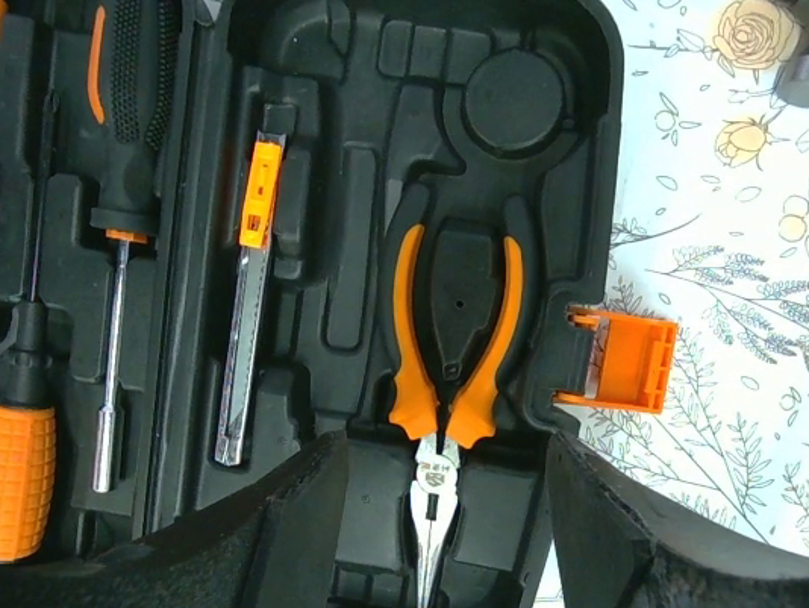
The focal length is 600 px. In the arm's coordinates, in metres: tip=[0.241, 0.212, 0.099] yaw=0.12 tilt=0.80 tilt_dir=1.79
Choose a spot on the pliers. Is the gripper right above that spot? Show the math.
Pliers: at (411, 334)
Going straight down, the gripper lands at: (465, 408)
Gap right in the image ~ -0.020 m
Gap up in the image ~ 0.027 m
Image right, in the arm's axes = (cos(yaw), sin(yaw)) = (cos(0.12), sin(0.12)) = (0.993, 0.120)
Image up, in the arm's axes = (-sin(yaw), cos(yaw)) = (-0.120, 0.993)
Move = gap right * image right + gap up * image up = -0.020 * (0.993, 0.120) + 0.027 * (-0.120, 0.993) = (-0.023, 0.024) m
New position = tip + move = (0.241, 0.212) + (-0.023, 0.024) = (0.218, 0.236) m
Distance to move = sqrt((-0.023)**2 + 0.024**2) = 0.033 m
Lined up (within 0.02 m)? 0.033 >= 0.02, so no
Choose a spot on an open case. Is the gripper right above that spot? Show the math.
Open case: at (564, 228)
Going straight down, the gripper lands at: (465, 408)
Gap right in the image ~ 0.035 m
Gap up in the image ~ 0.063 m
Image right, in the arm's axes = (cos(yaw), sin(yaw)) = (cos(0.12), sin(0.12)) = (0.993, 0.120)
Image up, in the arm's axes = (-sin(yaw), cos(yaw)) = (-0.120, 0.993)
Move = gap right * image right + gap up * image up = 0.035 * (0.993, 0.120) + 0.063 * (-0.120, 0.993) = (0.027, 0.067) m
New position = tip + move = (0.241, 0.212) + (0.027, 0.067) = (0.268, 0.279) m
Distance to move = sqrt(0.027**2 + 0.067**2) = 0.072 m
Lined up (within 0.02 m)? 0.072 >= 0.02, so no
